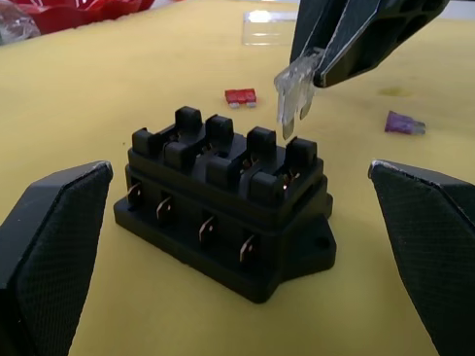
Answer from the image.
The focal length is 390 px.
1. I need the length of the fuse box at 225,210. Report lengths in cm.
Probably 7.5 cm.
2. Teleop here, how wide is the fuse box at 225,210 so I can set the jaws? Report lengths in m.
Looks like 0.050 m.
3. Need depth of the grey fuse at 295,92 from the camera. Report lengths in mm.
The depth is 99 mm.
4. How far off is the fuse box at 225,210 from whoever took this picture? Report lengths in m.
Somewhere near 0.119 m.
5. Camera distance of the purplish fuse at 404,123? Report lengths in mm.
About 204 mm from the camera.
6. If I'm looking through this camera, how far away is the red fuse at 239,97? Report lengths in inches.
About 9.3 in from the camera.
